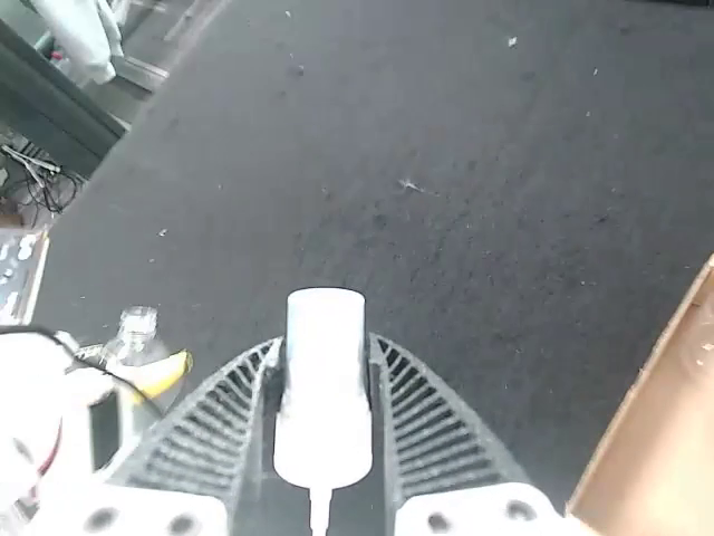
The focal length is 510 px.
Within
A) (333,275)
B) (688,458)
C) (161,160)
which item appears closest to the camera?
(688,458)

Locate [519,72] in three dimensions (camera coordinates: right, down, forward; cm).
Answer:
(12.6, -14.3, 37.8)

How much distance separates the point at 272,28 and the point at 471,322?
35.2 centimetres

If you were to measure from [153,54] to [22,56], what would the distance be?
1.767 ft

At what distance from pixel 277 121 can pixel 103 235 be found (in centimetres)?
20.5

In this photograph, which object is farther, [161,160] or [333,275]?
[161,160]

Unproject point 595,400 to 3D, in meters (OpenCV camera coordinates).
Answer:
(0.140, 0.078, 0.291)

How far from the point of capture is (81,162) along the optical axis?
1.305 meters

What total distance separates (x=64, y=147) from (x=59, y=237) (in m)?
0.877

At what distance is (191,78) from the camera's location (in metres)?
0.521

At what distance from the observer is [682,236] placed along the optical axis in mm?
300

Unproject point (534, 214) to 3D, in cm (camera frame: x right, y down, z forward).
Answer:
(12.4, -3.3, 33.8)

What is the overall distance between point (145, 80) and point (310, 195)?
1352 mm

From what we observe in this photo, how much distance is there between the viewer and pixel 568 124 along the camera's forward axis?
350 millimetres

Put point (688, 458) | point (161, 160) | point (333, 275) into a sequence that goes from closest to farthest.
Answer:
point (688, 458) < point (333, 275) < point (161, 160)

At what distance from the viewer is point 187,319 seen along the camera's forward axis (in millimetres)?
420

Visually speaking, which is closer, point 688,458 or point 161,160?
point 688,458

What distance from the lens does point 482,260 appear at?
34.1 centimetres

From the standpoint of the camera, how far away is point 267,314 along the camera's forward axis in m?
0.391

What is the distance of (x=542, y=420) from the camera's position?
298 mm

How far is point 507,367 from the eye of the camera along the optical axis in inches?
12.35

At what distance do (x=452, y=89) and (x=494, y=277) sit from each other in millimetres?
157

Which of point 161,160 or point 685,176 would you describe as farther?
point 161,160
